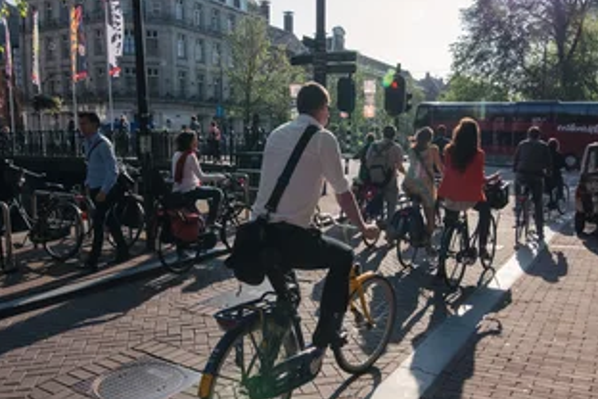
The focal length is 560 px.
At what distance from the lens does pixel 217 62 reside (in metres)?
65.6

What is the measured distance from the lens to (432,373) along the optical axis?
13.9 ft

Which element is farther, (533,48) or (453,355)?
(533,48)

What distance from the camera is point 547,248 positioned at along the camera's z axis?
370 inches

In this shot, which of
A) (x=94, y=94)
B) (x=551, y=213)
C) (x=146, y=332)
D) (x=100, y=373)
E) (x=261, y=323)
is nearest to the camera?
(x=261, y=323)

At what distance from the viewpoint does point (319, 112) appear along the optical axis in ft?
11.7

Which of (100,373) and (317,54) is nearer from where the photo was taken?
(100,373)

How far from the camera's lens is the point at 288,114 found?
50882 millimetres

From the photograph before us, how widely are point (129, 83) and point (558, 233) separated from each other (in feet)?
174

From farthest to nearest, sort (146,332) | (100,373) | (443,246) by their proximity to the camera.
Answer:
(443,246) > (146,332) > (100,373)

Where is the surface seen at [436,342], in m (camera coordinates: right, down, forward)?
(1.22, 1.27, 4.89)

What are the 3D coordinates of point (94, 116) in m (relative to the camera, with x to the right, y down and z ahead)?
(-2.56, -1.04, 7.32)

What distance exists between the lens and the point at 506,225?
1196cm

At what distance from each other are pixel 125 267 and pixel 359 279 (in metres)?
4.41

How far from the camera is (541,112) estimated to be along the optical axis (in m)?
29.2

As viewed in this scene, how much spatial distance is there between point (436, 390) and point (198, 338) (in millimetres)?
2205

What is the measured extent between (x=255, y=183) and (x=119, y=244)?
6.26m

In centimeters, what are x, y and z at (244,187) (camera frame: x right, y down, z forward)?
(-98, -21, 1041)

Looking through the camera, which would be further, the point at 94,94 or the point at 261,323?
the point at 94,94

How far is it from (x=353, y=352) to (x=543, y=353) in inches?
64.1

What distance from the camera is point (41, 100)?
13662 millimetres

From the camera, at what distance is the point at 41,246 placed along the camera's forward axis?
8.64 metres

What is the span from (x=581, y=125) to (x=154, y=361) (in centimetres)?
2867
